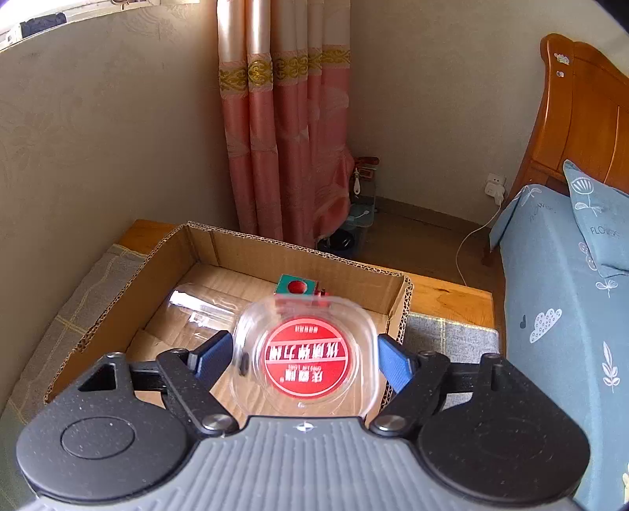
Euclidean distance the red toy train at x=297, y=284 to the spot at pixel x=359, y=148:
42.5in
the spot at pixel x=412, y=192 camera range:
48.7in
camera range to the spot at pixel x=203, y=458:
1.7in
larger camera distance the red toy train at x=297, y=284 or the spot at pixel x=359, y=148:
the spot at pixel x=359, y=148
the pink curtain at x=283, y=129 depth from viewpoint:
23.8in
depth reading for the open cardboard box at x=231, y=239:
11.9in
